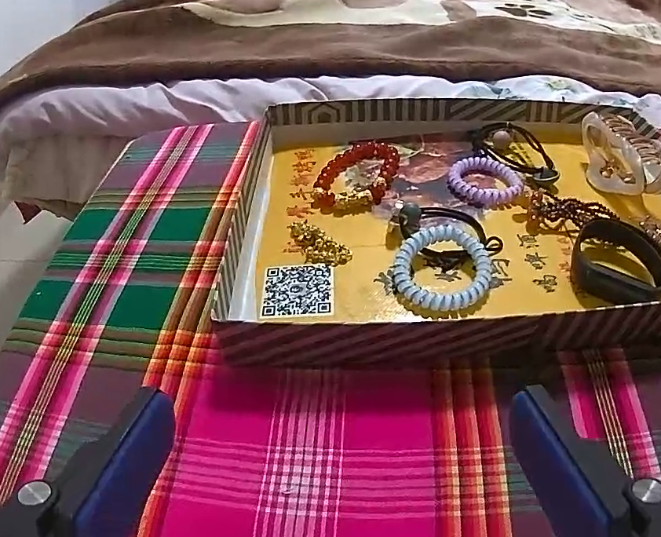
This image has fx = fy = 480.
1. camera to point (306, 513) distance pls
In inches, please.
around 6.9 in
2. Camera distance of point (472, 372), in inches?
around 8.7 in
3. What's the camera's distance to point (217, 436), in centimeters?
around 20.3 cm
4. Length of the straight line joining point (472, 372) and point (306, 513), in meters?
around 0.102 m
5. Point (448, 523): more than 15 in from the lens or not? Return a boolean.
false
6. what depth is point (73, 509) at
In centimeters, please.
around 6.8 cm
